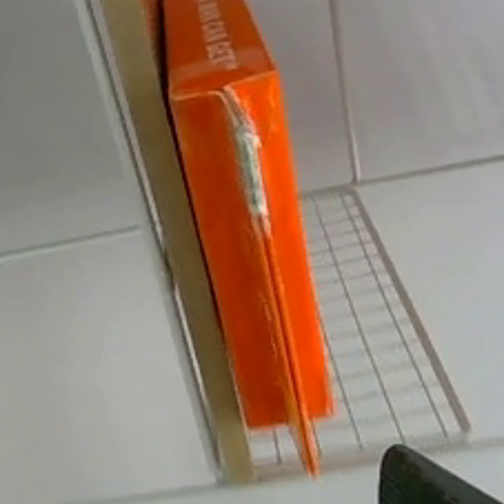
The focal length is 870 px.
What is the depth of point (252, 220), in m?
0.204
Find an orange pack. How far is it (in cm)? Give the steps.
Pixel: (225, 87)
Opposite edges: (198, 223), (296, 202)
Size in the image = sqrt((296 - 198)**2 + (223 - 202)**2) = 100 px
Actual size ~ 2.4 cm
Depth = focal length * actual size / size in the image = 870 * 2.4 / 100 = 20.9 cm
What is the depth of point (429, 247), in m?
0.379
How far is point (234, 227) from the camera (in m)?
0.210
